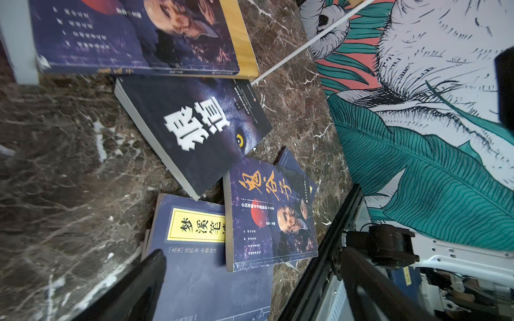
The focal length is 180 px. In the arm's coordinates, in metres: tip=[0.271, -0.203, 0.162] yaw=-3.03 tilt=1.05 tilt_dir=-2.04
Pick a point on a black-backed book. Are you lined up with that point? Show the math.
Black-backed book: at (148, 37)
Where the gripper would land if lowered vertically: (161, 243)
Gap right in the image ≈ -0.054 m
Gap up in the image ≈ 0.186 m
Image right, in the arm's axes = (cos(yaw), sin(yaw)) = (cos(-3.03), sin(-3.03)) = (-0.994, -0.111)
Image up, in the arm's axes = (-sin(yaw), cos(yaw)) = (0.111, -0.994)
Move = gap right * image right + gap up * image up = -0.054 * (-0.994, -0.111) + 0.186 * (0.111, -0.994) = (0.074, -0.179) m
New position = tip + move = (0.271, -0.203) + (0.074, -0.179) = (0.345, -0.382) m
Distance to move = sqrt(0.074^2 + (-0.179)^2) = 0.194 m
Lined up (within 0.02 m)? 0.194 >= 0.02, so no
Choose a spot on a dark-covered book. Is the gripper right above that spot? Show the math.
Dark-covered book: at (200, 119)
Where the gripper would land if lowered vertically: (161, 243)
Gap right in the image ≈ 0.029 m
Gap up in the image ≈ 0.144 m
Image right, in the arm's axes = (cos(yaw), sin(yaw)) = (cos(-3.03), sin(-3.03)) = (-0.994, -0.111)
Image up, in the arm's axes = (-sin(yaw), cos(yaw)) = (0.111, -0.994)
Move = gap right * image right + gap up * image up = 0.029 * (-0.994, -0.111) + 0.144 * (0.111, -0.994) = (-0.013, -0.146) m
New position = tip + move = (0.271, -0.203) + (-0.013, -0.146) = (0.258, -0.349) m
Distance to move = sqrt((-0.013)^2 + (-0.146)^2) = 0.147 m
Lined up (within 0.02 m)? 0.147 >= 0.02, so no
